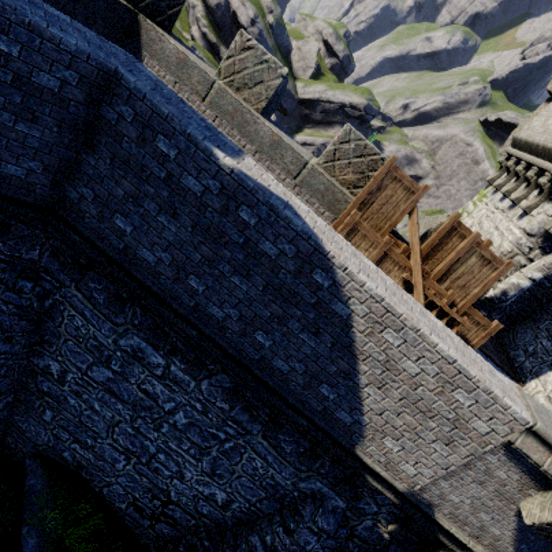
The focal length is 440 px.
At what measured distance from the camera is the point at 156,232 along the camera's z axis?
23.7 feet

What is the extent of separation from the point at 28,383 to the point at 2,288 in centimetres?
278

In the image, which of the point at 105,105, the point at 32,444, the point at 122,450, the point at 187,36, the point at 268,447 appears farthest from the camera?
the point at 187,36

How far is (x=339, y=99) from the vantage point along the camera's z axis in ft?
208

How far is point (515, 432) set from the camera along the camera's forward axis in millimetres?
7117

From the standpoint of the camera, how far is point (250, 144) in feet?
34.3

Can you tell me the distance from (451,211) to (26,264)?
66.4 m

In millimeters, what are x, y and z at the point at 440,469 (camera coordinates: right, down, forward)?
(2882, 3449, 7653)

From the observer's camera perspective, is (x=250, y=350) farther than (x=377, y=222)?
No

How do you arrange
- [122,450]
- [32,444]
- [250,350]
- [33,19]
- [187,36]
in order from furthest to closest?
[187,36] → [32,444] → [122,450] → [250,350] → [33,19]

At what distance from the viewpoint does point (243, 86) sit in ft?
34.1

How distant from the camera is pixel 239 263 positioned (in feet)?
23.3

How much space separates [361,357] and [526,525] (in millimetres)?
4445

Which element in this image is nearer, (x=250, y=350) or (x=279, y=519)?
(x=250, y=350)

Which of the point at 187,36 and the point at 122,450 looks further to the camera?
the point at 187,36

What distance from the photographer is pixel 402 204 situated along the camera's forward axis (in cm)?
1019

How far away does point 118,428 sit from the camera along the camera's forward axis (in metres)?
9.70

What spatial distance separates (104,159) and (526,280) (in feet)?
30.7

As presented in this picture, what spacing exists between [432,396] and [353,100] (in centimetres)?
6177

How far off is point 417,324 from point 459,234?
425 cm

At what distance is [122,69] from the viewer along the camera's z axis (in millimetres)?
6513

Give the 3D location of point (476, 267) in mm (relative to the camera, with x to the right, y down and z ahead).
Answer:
(4389, -107, 10335)

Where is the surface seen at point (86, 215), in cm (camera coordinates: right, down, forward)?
(-326, -101, 738)
